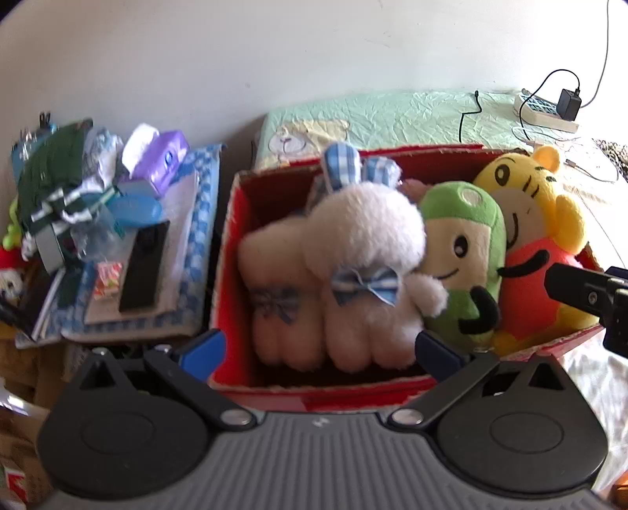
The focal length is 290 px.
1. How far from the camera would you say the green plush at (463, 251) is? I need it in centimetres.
17.1 centimetres.
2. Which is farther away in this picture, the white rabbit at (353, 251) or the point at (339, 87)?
Probably the point at (339, 87).
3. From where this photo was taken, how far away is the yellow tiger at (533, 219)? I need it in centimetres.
Maybe 17.8 centimetres.
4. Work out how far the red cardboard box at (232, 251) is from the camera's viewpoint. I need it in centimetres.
It's 21.6 centimetres away.
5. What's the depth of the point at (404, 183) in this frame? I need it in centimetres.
It's about 24.2 centimetres away.
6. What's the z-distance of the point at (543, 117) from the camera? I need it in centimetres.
43.7 centimetres.
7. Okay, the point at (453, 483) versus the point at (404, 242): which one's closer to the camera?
The point at (453, 483) is nearer the lens.
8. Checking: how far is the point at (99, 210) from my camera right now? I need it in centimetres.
The camera is 40.3 centimetres from the point at (99, 210).
